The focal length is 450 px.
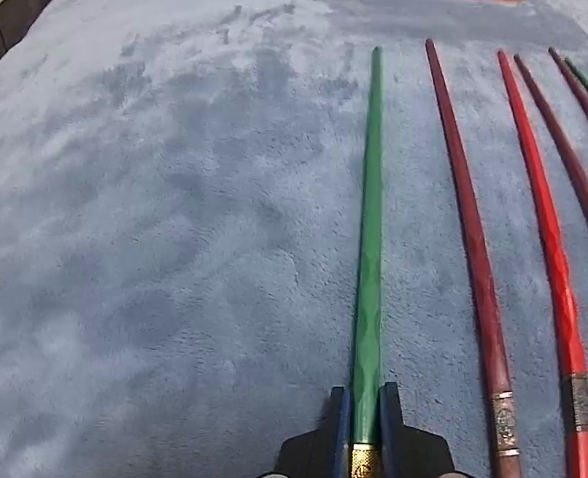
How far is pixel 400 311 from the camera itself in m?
0.139

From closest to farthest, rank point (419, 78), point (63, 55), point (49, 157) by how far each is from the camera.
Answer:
point (49, 157), point (419, 78), point (63, 55)

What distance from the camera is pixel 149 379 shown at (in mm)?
126

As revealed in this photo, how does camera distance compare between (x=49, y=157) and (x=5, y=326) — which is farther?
(x=49, y=157)

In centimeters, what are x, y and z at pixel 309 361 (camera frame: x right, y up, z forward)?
(0.4, -3.6, 13.0)

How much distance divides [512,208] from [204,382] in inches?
5.24

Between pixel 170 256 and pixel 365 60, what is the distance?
0.145m

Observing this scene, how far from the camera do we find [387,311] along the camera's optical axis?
0.457ft

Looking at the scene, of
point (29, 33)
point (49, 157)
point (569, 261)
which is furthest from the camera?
point (29, 33)

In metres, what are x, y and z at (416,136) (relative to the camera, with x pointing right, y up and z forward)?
(0.052, 0.045, 0.187)

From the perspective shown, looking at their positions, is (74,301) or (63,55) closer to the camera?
(74,301)

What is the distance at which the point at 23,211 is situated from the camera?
0.157 m

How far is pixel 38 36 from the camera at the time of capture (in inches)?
10.45

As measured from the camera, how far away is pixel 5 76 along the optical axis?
23.1 centimetres

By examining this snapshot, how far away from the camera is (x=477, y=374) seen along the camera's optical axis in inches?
5.00

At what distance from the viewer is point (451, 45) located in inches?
9.36

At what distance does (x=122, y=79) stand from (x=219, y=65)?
2.01 inches

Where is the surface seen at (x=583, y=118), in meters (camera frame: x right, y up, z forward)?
(0.157, 0.072, 0.206)

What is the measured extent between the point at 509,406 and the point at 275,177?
11.5 cm

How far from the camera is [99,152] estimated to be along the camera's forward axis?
17.5 cm

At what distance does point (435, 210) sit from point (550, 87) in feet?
0.442

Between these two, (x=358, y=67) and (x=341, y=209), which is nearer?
(x=341, y=209)

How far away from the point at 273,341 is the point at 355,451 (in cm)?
4.2
